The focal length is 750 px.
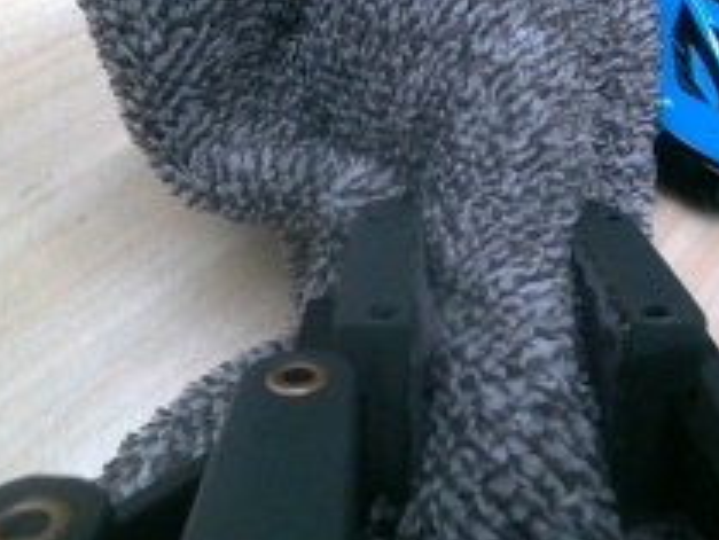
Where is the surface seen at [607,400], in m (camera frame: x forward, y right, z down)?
(0.074, 0.025, 0.013)

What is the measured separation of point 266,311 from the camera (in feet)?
0.427

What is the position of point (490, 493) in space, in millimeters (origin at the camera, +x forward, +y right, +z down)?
(70, 12, 20)

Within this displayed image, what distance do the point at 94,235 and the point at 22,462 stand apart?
0.038 meters

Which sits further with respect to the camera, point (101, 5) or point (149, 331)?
point (149, 331)

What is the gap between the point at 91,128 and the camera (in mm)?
142

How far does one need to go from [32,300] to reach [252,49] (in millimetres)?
62

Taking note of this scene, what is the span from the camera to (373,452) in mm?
72

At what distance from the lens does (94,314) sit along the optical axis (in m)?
0.128

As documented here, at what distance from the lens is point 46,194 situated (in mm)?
137

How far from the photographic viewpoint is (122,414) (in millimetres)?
122

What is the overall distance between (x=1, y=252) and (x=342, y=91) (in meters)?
0.072

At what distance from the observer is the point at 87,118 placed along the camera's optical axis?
0.143 meters

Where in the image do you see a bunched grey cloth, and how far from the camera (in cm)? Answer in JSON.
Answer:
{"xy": [407, 25], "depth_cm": 8.8}

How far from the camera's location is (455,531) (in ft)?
0.226

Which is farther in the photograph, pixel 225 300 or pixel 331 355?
pixel 225 300
